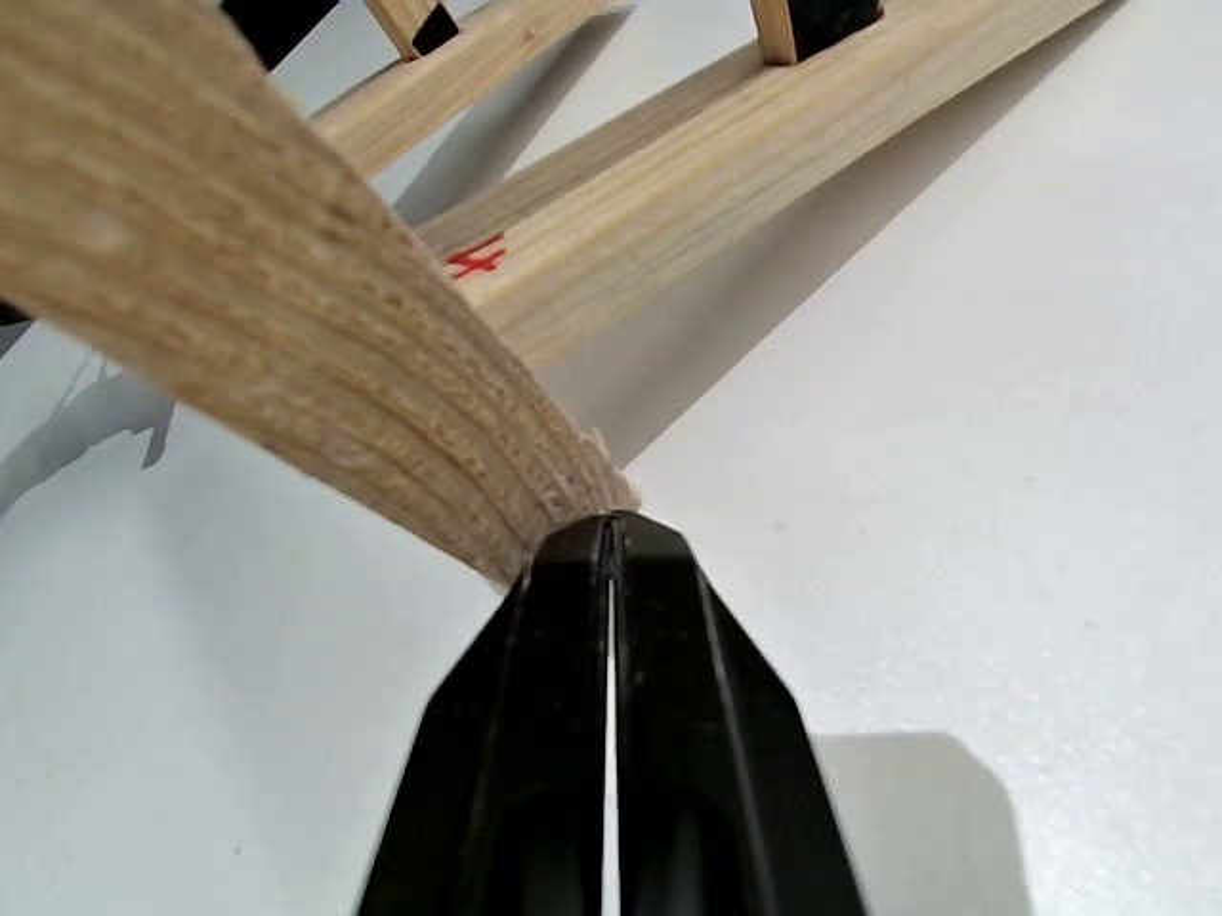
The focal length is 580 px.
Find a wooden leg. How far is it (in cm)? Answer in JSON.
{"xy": [184, 228], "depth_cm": 5.7}
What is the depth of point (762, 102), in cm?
13.1
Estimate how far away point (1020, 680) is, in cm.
9.2
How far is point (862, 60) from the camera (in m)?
0.13
